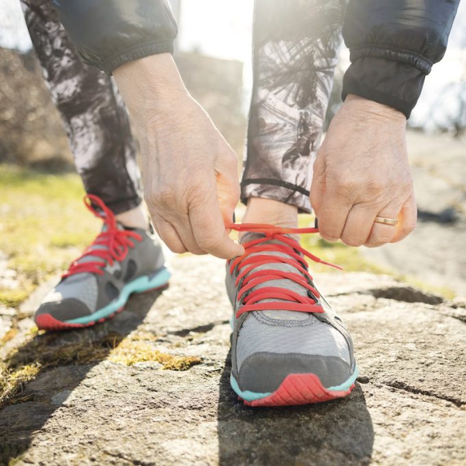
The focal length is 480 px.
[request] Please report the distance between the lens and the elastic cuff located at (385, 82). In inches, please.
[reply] 15.6
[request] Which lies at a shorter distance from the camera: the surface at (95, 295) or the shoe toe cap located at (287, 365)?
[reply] shoe toe cap located at (287, 365)
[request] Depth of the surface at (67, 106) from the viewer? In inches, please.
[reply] 25.5
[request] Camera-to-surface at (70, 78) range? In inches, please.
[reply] 24.8
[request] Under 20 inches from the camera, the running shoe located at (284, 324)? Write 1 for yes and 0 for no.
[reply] 1
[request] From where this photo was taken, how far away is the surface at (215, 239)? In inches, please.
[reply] 15.9
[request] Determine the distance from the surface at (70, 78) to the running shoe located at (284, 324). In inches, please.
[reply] 17.1
